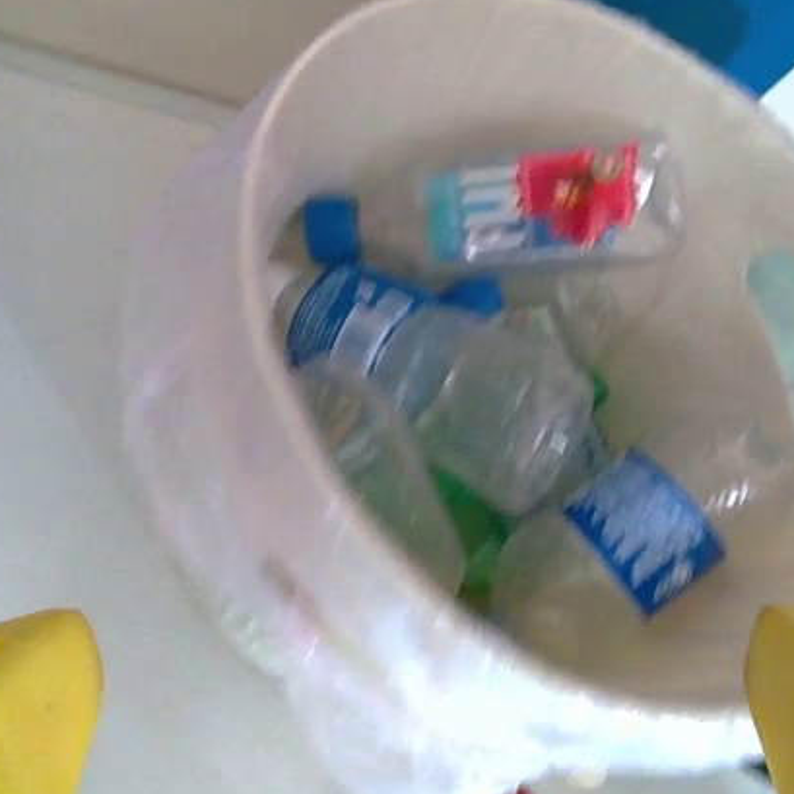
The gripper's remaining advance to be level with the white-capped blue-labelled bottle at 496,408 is 8 inches.
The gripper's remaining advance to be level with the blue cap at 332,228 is 10 inches.
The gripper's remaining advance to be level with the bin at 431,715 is 4 inches.
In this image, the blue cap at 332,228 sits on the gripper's left.
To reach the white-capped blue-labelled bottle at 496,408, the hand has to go right.
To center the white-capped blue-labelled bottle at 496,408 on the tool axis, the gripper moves 1 inch right and 3 inches down.
